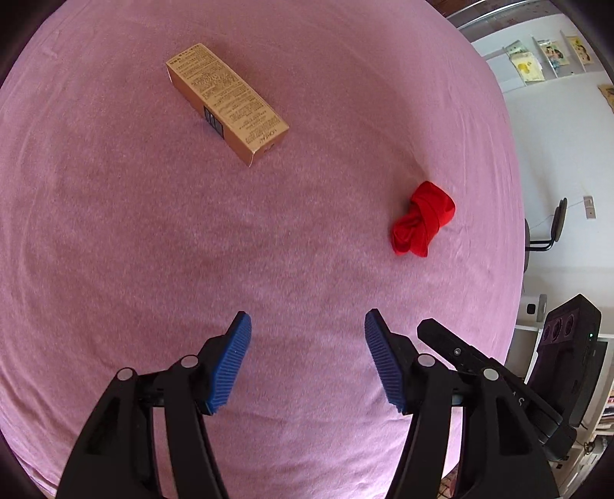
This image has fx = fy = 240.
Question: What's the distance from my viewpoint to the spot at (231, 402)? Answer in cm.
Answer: 16.8 cm.

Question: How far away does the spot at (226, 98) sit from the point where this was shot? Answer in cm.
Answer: 13.5 cm.

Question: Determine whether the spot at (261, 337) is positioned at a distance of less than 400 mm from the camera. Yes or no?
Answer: Yes.

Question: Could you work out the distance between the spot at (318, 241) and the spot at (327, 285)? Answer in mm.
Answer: 39 mm.

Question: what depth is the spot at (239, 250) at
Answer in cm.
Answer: 17.6 cm.

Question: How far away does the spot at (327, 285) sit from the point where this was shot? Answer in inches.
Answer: 8.2 in.

